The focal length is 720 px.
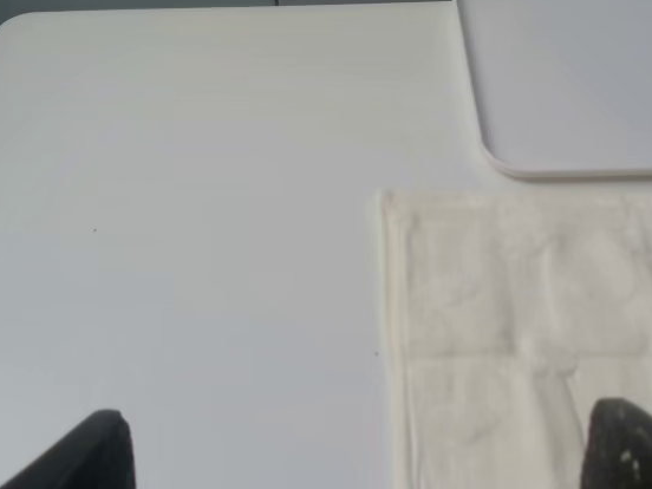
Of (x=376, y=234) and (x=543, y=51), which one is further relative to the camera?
(x=543, y=51)

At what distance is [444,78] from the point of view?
599mm

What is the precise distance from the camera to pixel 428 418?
1.319 feet

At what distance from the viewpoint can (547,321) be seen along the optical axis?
441 millimetres

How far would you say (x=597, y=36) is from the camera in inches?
24.91

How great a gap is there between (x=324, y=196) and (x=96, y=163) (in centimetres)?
17.3

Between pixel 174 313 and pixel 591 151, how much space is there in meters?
0.325

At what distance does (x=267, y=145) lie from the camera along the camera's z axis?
1.800 feet

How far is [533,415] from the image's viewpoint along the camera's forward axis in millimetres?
402

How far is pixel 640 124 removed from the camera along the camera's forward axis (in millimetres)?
558

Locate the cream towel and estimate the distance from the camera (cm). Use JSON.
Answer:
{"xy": [514, 324], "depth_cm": 44.1}

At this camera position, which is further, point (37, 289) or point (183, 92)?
point (183, 92)

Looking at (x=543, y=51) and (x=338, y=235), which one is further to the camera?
(x=543, y=51)

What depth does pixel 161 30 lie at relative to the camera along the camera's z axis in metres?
0.646

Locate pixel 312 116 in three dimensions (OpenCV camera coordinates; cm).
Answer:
(-1.1, -10.2, 57.0)

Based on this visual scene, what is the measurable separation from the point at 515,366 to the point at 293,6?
1.324 feet

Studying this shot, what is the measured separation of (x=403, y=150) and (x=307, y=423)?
0.233 metres

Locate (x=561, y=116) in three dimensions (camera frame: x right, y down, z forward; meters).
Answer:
(0.184, -0.100, 0.565)
